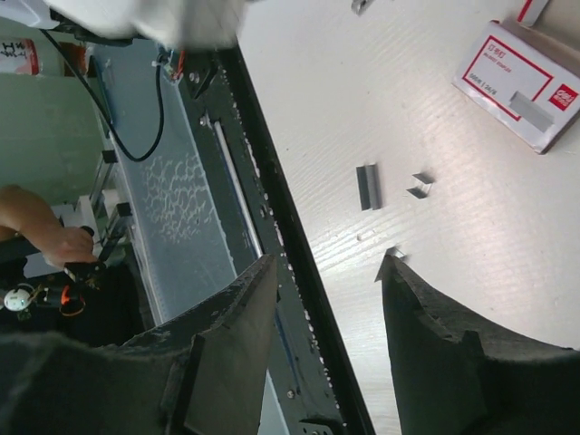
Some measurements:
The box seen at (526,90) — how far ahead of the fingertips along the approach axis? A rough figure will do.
Still 10 cm.
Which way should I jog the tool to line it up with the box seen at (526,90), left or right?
Pretty sure it's right.
